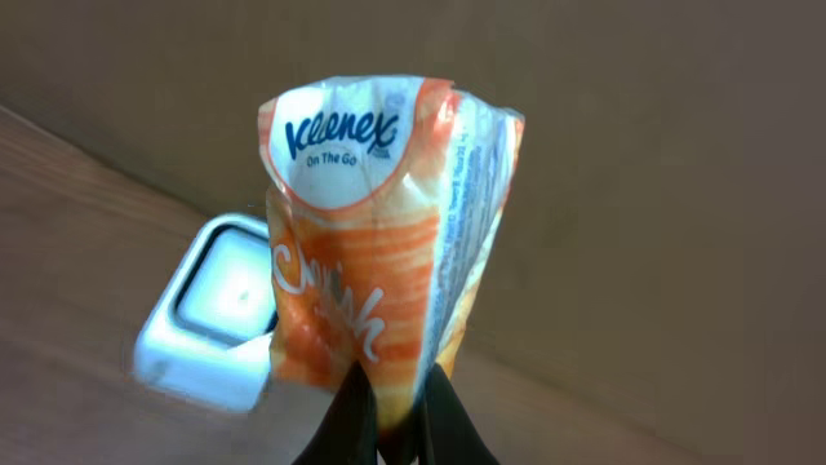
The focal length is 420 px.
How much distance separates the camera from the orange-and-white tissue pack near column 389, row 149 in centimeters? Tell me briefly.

About 7.6 cm from the camera.

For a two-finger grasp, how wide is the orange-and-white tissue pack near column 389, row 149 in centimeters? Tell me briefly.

Around 5.0 cm, I'd say.

